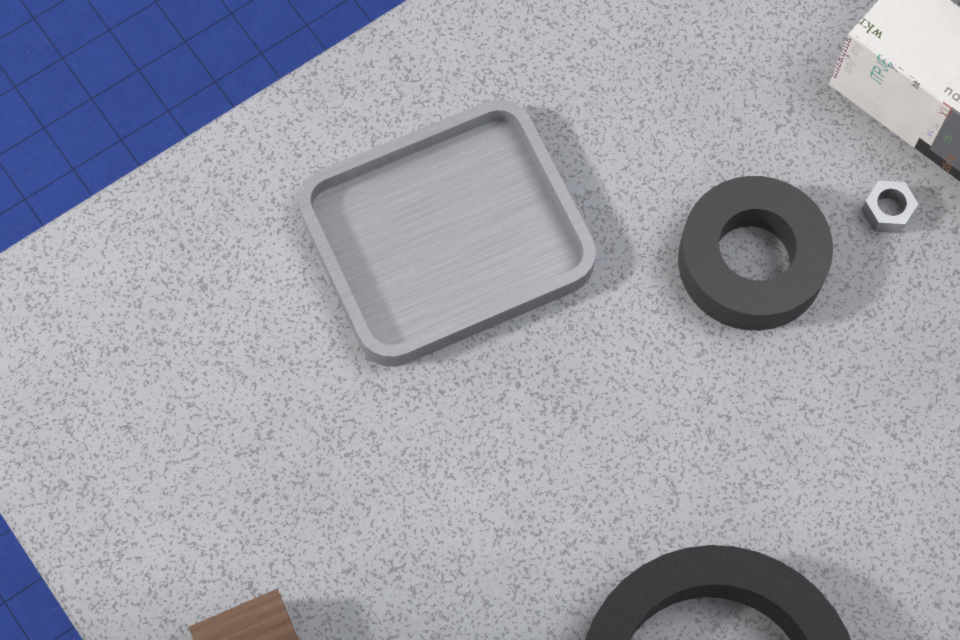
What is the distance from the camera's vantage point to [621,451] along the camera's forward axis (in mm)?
802

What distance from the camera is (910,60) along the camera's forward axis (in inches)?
31.93

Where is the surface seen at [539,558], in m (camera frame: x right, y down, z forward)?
(0.024, 0.095, 0.787)

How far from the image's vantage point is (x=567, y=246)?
82.9 cm

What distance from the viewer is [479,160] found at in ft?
2.764

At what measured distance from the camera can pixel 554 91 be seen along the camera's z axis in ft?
2.813

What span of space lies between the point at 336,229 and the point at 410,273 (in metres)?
0.037

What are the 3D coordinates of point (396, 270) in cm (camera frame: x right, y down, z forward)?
(-3.5, -2.1, 82.5)

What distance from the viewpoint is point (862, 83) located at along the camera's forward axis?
0.838 metres

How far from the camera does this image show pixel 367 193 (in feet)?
2.745

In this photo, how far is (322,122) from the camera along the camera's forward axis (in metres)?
0.851

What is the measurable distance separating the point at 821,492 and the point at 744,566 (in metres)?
0.056

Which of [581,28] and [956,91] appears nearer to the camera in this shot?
[956,91]

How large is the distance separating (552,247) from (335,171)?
0.317 ft

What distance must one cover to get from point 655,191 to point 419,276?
0.108 m

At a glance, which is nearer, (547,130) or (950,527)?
(950,527)

